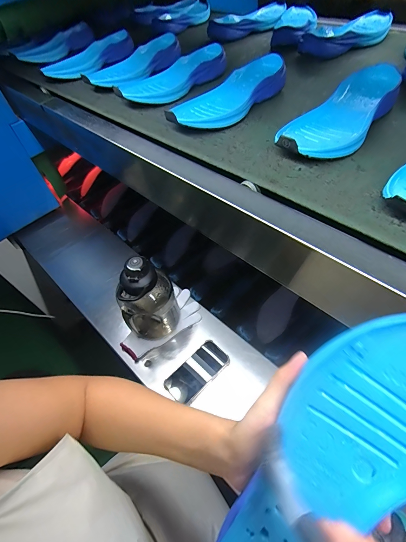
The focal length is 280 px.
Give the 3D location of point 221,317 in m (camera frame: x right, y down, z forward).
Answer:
(0.049, 0.128, 0.770)

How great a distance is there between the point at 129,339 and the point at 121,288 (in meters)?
0.17

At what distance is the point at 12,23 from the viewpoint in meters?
0.66

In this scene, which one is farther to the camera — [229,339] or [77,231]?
[77,231]

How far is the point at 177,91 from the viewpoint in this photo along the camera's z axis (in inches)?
22.58

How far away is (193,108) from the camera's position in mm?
515

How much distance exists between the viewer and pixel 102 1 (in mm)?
810

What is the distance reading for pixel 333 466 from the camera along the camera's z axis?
20.8 centimetres

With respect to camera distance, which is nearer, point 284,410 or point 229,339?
point 284,410

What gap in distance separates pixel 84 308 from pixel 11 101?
0.54 m

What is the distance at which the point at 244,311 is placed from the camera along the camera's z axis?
0.75 m

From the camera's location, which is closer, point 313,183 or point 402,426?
point 402,426

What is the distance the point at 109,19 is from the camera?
0.89m

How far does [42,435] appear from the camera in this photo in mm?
244

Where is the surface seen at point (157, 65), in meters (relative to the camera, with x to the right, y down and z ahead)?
(-0.104, -0.464, 0.640)

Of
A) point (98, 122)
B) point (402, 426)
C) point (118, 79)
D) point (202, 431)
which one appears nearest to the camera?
point (402, 426)

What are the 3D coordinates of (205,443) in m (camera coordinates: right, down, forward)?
(0.002, 0.151, 0.247)

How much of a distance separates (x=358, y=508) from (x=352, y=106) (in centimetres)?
50.9

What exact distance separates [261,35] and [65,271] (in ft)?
2.80

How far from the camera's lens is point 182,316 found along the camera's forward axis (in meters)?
0.73

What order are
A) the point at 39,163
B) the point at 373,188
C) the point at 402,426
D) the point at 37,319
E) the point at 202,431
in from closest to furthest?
1. the point at 402,426
2. the point at 202,431
3. the point at 373,188
4. the point at 39,163
5. the point at 37,319

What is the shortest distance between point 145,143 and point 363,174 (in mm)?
339

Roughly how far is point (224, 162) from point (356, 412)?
358 mm
